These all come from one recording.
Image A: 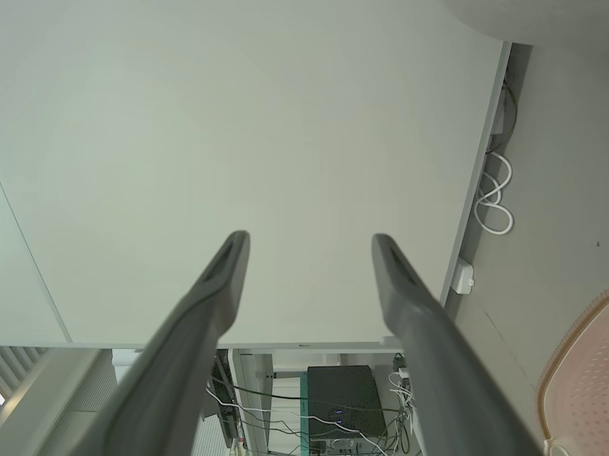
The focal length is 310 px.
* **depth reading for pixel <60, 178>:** 28.6 inches
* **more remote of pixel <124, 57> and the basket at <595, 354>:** Pixel <124, 57>
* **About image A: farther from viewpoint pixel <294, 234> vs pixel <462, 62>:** Pixel <294, 234>
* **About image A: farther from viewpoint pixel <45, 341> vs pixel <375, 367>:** Pixel <375, 367>
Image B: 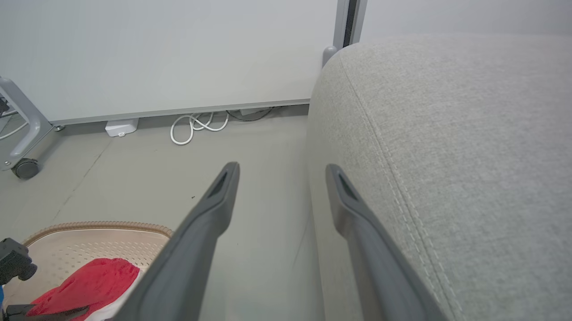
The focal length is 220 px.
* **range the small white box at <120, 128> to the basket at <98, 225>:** 21.0 inches
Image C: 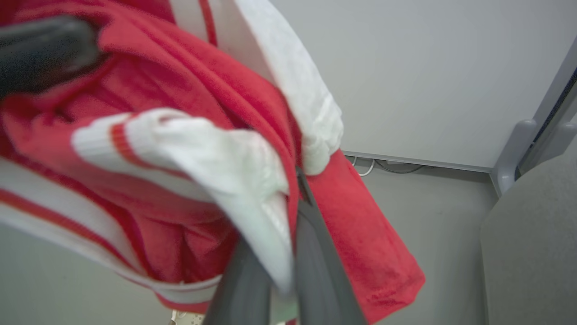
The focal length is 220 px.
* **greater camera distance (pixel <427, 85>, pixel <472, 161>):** Pixel <472, 161>
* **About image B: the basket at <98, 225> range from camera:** 13.4 inches
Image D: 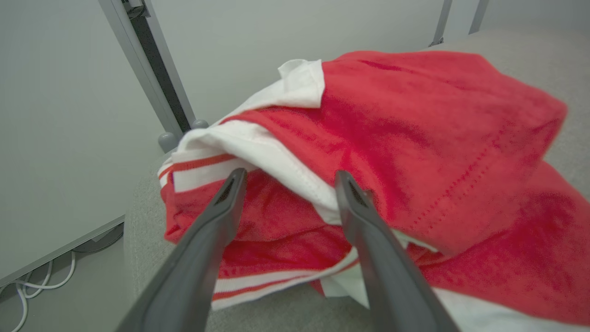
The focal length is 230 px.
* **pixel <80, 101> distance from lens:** 15.1 inches
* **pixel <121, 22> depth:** 14.4 inches
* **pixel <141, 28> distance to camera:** 15.3 inches
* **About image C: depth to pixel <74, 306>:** 21.8 inches
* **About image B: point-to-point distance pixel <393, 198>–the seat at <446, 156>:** 1.9 inches
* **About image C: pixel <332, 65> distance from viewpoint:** 23.2 inches
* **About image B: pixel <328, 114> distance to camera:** 11.3 inches
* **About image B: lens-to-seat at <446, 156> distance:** 6.1 inches
